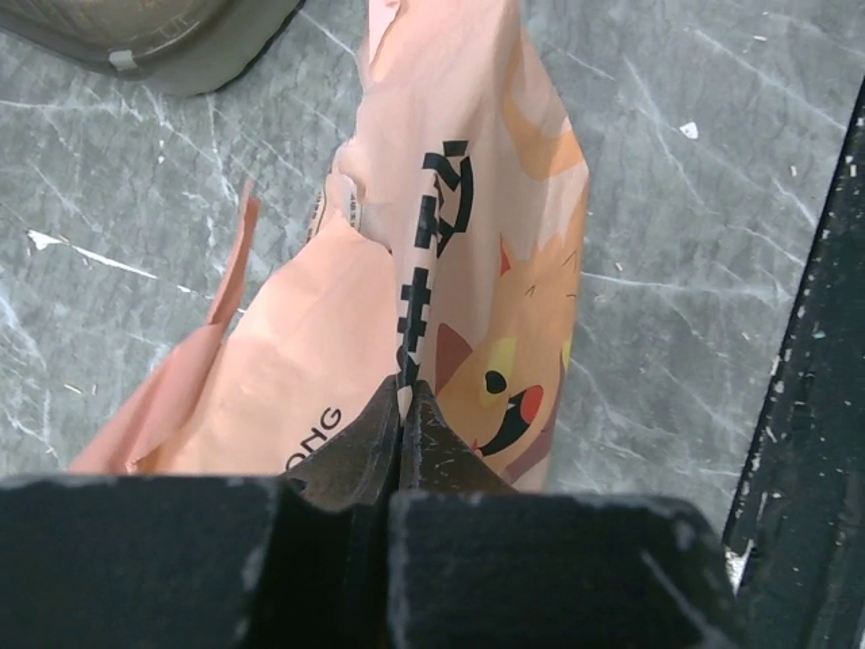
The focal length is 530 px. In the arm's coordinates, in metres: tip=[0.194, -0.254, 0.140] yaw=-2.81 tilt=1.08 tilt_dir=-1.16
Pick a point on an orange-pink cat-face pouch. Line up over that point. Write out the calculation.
Orange-pink cat-face pouch: at (460, 203)
Going straight down, the gripper lands at: (456, 409)
Offset right in the picture ~ 0.016 m
Offset up in the picture ~ 0.047 m
Picture right, in the arm's axes = (cos(yaw), sin(yaw)) = (cos(-2.81), sin(-2.81)) = (-0.946, -0.326)
Picture up, in the arm's axes = (-sin(yaw), cos(yaw)) = (0.326, -0.946)
Move = offset right * picture right + offset up * picture up = 0.016 * (-0.946, -0.326) + 0.047 * (0.326, -0.946) = (0.000, -0.050) m
New position = tip + move = (0.194, -0.254) + (0.000, -0.050) = (0.194, -0.304) m
Length of the move = sqrt(0.000**2 + (-0.050)**2) = 0.050 m
Lined up before the move (within 0.02 m)? 0.050 >= 0.02, so no
